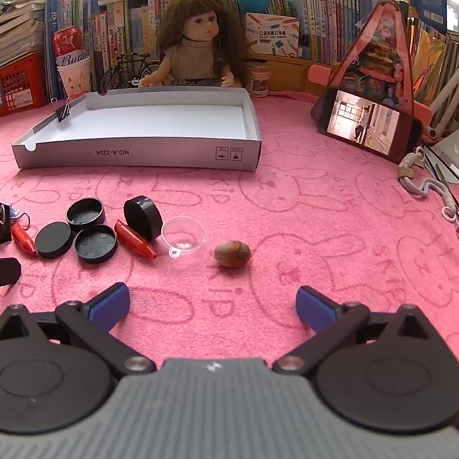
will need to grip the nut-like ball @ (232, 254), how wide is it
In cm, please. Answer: 2.4
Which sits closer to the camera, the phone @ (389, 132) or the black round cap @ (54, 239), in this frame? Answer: black round cap
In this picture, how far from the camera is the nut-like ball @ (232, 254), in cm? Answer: 16.9
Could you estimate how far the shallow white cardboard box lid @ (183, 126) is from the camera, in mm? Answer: 350
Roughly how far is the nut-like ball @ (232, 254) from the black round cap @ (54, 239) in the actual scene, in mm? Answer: 136
